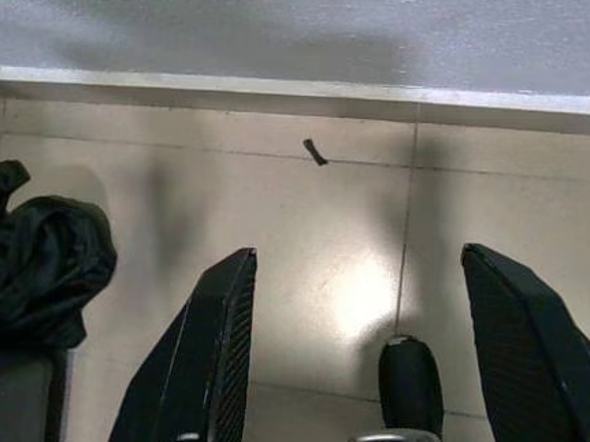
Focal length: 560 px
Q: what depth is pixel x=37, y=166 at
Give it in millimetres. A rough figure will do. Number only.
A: 773
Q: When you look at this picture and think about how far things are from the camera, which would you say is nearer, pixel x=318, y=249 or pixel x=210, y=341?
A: pixel x=210, y=341
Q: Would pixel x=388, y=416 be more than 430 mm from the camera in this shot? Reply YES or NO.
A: YES
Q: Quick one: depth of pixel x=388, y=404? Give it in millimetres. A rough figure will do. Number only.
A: 649
